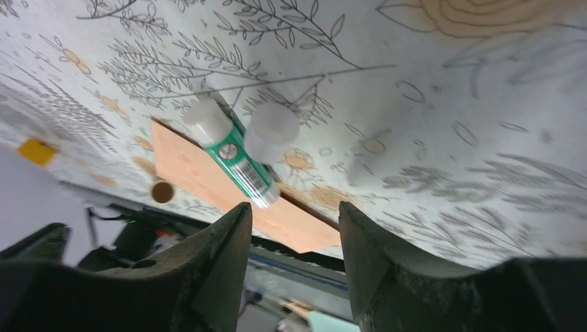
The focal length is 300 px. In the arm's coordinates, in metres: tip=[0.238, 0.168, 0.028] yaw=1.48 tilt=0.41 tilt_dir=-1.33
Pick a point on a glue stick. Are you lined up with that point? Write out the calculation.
Glue stick: at (214, 133)
Where the gripper would land: (311, 168)
Offset right in the picture ≈ -0.043 m
Offset up in the picture ≈ 0.029 m
Picture right, in the arm's axes = (cos(yaw), sin(yaw)) = (cos(1.48), sin(1.48)) = (0.091, 0.996)
Picture up, in the arm's axes = (-sin(yaw), cos(yaw)) = (-0.996, 0.091)
Move = offset right × picture right + offset up × picture up = -0.043 × (0.091, 0.996) + 0.029 × (-0.996, 0.091) = (-0.033, -0.040) m
Target = tip + move = (0.238, 0.168) + (-0.033, -0.040) = (0.205, 0.128) m
Length of the move = √((-0.033)² + (-0.040)²) = 0.052 m
Lined up (within 0.02 m)? 0.052 ≥ 0.02, so no
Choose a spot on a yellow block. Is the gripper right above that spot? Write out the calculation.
Yellow block: at (35, 150)
Where the gripper would land: (311, 168)
Offset right in the picture ≈ -0.359 m
Offset up in the picture ≈ -0.157 m, after correcting for the viewing angle (in raw pixels, the point is above the landing spot)
Picture right, in the arm's axes = (cos(yaw), sin(yaw)) = (cos(1.48), sin(1.48)) = (0.091, 0.996)
Picture up, in the arm's axes = (-sin(yaw), cos(yaw)) = (-0.996, 0.091)
Move = offset right × picture right + offset up × picture up = -0.359 × (0.091, 0.996) + (-0.157) × (-0.996, 0.091) = (0.124, -0.372) m
Target = tip + move = (0.238, 0.168) + (0.124, -0.372) = (0.362, -0.204) m
Length of the move = √(0.124² + (-0.372)²) = 0.392 m
Lined up (within 0.02 m)? 0.392 ≥ 0.02, so no
